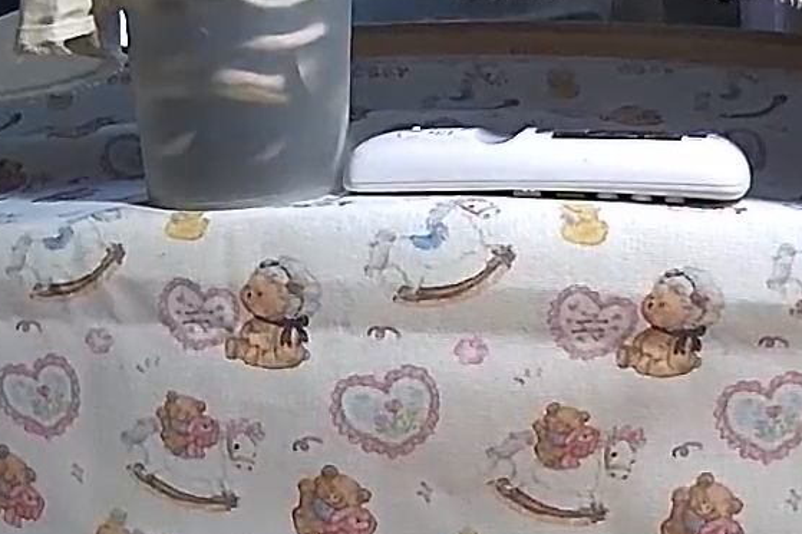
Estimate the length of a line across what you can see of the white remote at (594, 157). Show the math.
Physical span ≈ 13.8 cm
Edge pixels: (351, 151), (747, 161)
Span in pixels = √((747 − 351)² + (161 − 151)²) = 396 px
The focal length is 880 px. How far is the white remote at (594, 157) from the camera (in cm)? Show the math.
Distance from the camera = focal length × physical span / span in pixels = 880 × 13.8 / 396 = 30.7 cm
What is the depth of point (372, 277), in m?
0.287
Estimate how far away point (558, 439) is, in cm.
30.1
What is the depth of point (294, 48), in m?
0.283
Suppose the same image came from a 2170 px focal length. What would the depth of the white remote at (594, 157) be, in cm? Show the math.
Distance from the camera = focal length × physical span / span in pixels = 2170 × 13.8 / 396 = 75.6 cm
